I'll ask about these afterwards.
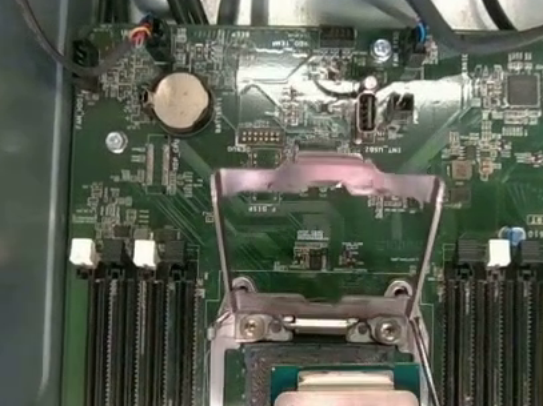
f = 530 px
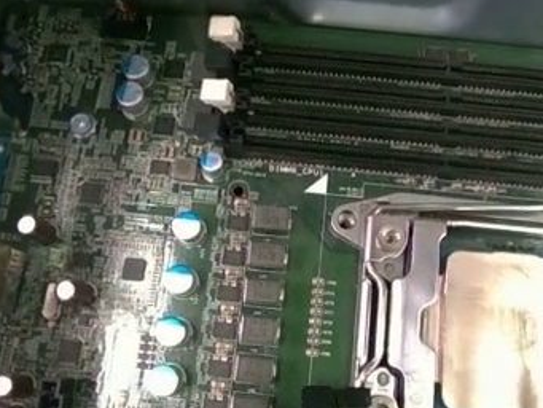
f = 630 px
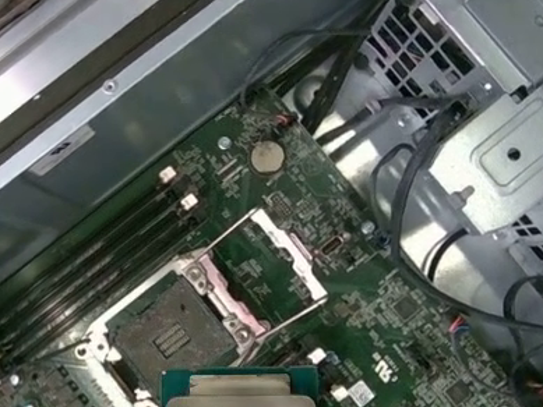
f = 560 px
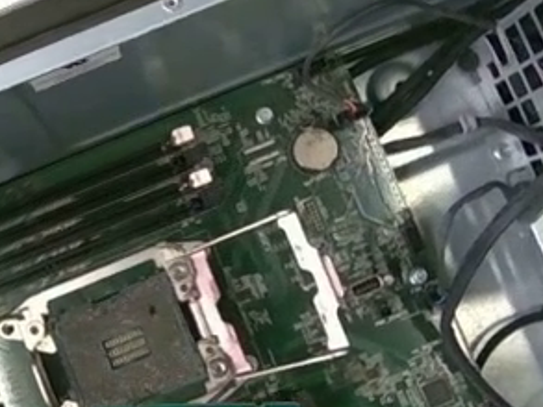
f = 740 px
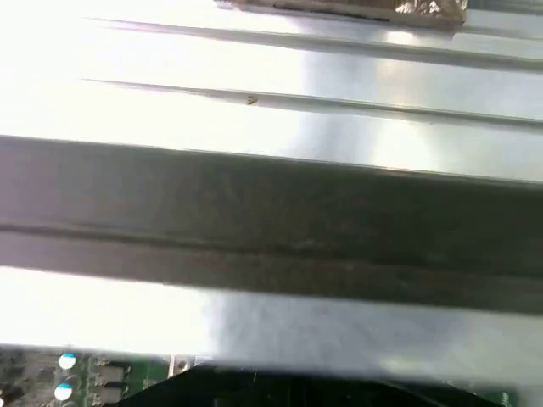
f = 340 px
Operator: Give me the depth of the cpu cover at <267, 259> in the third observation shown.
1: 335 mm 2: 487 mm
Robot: 1: 335 mm
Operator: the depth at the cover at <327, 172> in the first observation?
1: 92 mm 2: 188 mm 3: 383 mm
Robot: 2: 188 mm
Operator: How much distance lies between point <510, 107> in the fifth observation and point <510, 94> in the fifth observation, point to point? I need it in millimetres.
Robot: 9 mm
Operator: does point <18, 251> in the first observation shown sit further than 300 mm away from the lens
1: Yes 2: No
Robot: 2: No
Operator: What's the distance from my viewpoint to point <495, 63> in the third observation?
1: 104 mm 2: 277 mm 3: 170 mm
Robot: 2: 277 mm
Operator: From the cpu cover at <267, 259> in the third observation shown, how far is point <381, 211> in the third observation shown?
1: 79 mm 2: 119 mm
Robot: 1: 79 mm
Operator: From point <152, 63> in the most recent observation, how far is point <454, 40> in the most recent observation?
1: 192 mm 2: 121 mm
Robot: 1: 192 mm
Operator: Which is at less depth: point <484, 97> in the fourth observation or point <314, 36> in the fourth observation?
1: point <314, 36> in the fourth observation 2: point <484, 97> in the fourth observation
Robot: 1: point <314, 36> in the fourth observation
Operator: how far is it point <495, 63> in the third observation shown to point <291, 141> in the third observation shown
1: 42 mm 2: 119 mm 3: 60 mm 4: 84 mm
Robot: 2: 119 mm
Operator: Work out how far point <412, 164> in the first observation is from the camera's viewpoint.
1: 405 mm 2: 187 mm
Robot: 2: 187 mm
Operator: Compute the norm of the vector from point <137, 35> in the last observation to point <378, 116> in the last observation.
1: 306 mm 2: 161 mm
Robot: 2: 161 mm
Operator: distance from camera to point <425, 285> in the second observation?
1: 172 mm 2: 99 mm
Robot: 1: 172 mm
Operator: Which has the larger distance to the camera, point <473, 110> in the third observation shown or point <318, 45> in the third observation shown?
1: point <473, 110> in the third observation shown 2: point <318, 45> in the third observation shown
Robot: 2: point <318, 45> in the third observation shown
